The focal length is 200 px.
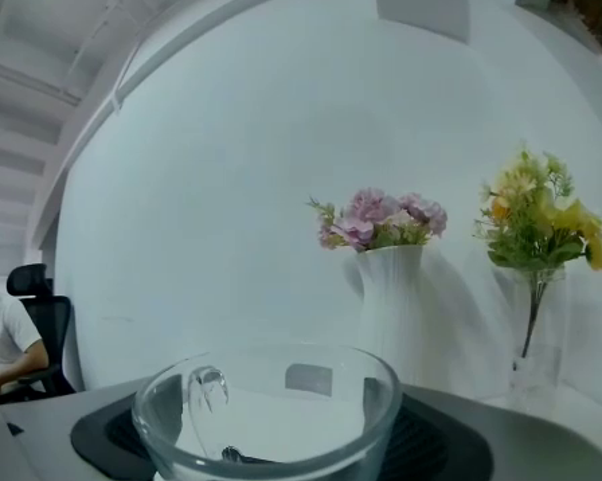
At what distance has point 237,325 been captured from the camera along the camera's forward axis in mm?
354

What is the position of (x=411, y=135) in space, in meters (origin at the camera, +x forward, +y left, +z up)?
(0.333, -0.196, 0.188)

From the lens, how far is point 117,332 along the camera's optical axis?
1.534 feet

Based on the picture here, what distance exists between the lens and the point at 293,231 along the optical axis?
14.17 inches

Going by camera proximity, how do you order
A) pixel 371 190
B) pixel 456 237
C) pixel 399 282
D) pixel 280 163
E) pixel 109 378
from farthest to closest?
1. pixel 109 378
2. pixel 280 163
3. pixel 456 237
4. pixel 371 190
5. pixel 399 282

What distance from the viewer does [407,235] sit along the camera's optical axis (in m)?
0.203

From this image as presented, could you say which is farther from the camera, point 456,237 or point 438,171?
point 438,171

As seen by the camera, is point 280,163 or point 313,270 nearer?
point 313,270

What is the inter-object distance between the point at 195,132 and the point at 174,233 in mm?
295

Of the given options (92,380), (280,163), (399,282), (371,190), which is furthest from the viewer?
(92,380)

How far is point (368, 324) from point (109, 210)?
3.098 ft

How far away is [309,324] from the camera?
318mm

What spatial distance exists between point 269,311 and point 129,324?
495 millimetres

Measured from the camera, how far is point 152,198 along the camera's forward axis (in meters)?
0.510

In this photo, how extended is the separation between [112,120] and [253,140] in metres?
1.143

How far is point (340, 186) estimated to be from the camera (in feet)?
1.158

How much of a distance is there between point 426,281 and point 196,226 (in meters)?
0.460

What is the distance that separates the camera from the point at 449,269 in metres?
0.275

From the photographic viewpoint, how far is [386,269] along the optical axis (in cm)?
20.8

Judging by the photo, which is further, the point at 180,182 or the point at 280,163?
the point at 180,182

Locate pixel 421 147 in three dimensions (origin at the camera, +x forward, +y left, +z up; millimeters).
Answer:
(325, -207, 163)

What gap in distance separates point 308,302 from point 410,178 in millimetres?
265

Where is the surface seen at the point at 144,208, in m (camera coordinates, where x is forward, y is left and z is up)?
(0.516, 0.470, 0.114)
